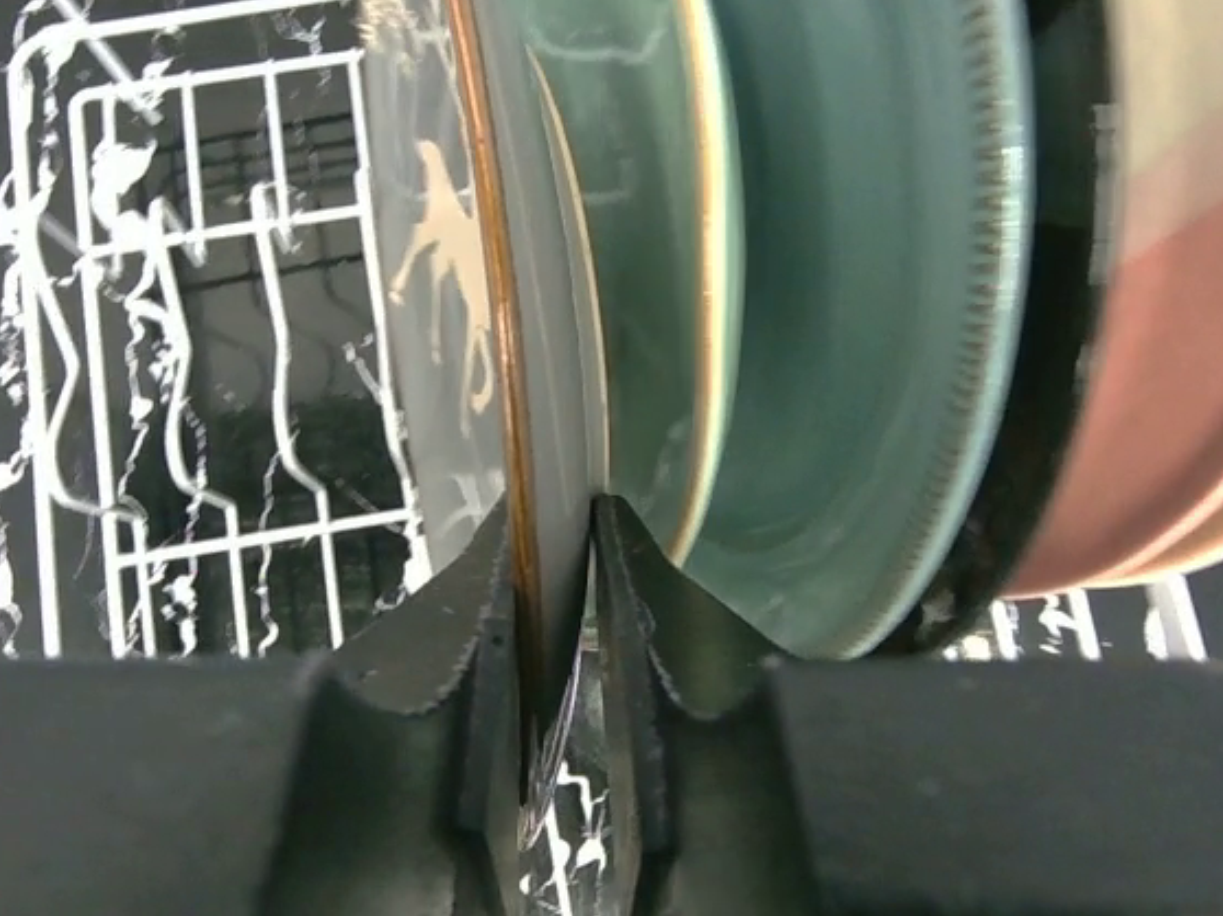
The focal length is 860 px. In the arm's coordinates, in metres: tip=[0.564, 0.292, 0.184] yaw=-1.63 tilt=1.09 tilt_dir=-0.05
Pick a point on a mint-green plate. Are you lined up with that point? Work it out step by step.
Mint-green plate: pixel (849, 264)
Where the gripper would land if it went straight down: (561, 515)
Offset right in the image ~ 0.050 m
Offset up in the image ~ 0.041 m
Image right, in the arm's axes = (cos(yaw), sin(yaw)) = (cos(-1.63), sin(-1.63)) = (-0.059, -0.998)
Image up, in the arm's axes = (-sin(yaw), cos(yaw)) = (0.998, -0.059)
Move = offset right * image right + offset up * image up = 0.050 * (-0.059, -0.998) + 0.041 * (0.998, -0.059) = (0.038, -0.052) m
Target = tip + move = (0.564, 0.292) + (0.038, -0.052) = (0.602, 0.240) m
Distance to move = sqrt(0.038**2 + (-0.052)**2) = 0.064 m
Lined up (within 0.02 m)? 0.064 >= 0.02, so no
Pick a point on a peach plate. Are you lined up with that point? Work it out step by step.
Peach plate: pixel (1178, 353)
Where the gripper would land if it went straight down: (561, 515)
Offset right in the image ~ 0.116 m
Offset up in the image ~ 0.030 m
Image right, in the arm's axes = (cos(yaw), sin(yaw)) = (cos(-1.63), sin(-1.63)) = (-0.059, -0.998)
Image up, in the arm's axes = (-sin(yaw), cos(yaw)) = (0.998, -0.059)
Move = offset right * image right + offset up * image up = 0.116 * (-0.059, -0.998) + 0.030 * (0.998, -0.059) = (0.023, -0.118) m
Target = tip + move = (0.564, 0.292) + (0.023, -0.118) = (0.587, 0.174) m
Distance to move = sqrt(0.023**2 + (-0.118)**2) = 0.120 m
Lined up (within 0.02 m)? 0.120 >= 0.02, so no
